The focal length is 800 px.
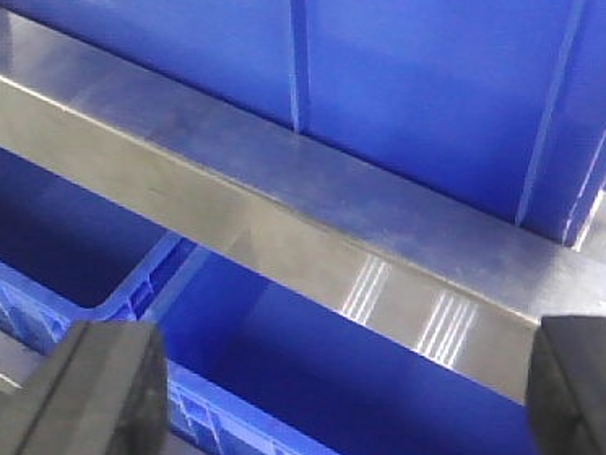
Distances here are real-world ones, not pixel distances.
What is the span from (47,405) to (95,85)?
278 mm

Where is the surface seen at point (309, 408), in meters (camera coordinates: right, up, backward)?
(0.007, -0.174, -0.794)

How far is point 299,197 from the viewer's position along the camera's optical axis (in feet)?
1.021

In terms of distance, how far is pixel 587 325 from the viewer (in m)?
0.109

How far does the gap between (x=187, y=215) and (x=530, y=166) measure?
15.3 cm

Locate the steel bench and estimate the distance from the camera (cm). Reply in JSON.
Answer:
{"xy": [322, 226], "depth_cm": 30.4}

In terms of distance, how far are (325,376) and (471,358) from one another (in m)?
0.514

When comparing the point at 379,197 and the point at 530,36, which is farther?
the point at 379,197

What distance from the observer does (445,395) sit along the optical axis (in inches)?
31.16

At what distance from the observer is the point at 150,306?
67.5 cm

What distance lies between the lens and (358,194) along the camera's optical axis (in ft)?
1.022

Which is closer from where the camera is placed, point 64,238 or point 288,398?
point 288,398

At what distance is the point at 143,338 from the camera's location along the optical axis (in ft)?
0.369

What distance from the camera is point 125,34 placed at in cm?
36.9

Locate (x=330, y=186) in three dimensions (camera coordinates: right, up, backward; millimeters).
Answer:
(11, 16, -314)

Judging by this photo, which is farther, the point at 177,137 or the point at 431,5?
the point at 177,137

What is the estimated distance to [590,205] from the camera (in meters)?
0.288

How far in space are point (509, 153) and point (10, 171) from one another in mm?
818
